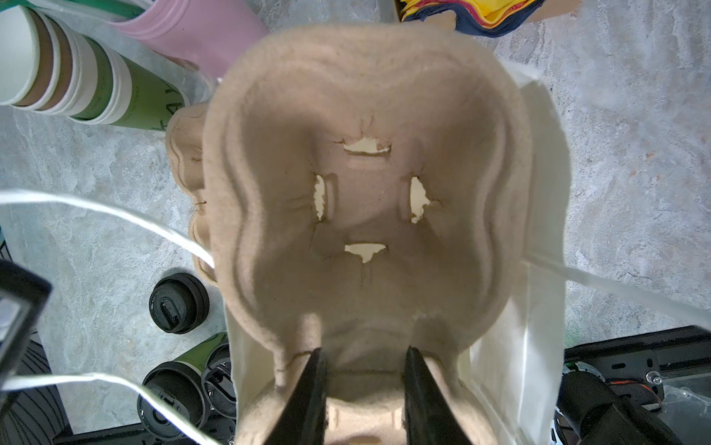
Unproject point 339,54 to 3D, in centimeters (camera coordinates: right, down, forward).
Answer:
(-0.8, -4.7, 7.7)

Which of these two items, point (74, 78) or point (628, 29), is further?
point (628, 29)

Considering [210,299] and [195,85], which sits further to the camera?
[210,299]

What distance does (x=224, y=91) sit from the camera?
0.248 ft

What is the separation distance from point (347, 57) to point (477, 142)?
0.050 meters

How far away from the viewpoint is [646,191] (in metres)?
0.304

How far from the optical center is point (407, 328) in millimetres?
91

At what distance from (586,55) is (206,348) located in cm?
59.9

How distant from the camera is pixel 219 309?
16.03 inches

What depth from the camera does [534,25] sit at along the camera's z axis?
11.99 inches

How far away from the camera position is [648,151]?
0.984 feet

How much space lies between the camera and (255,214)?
8.5 centimetres

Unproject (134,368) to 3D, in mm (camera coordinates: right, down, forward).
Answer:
(-412, 249, 444)

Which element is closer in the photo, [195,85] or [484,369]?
[484,369]

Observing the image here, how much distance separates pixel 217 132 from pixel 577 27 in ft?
1.367

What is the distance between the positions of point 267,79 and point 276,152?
0.024m

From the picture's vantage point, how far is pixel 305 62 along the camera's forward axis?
0.078 meters

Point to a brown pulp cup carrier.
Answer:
(366, 154)
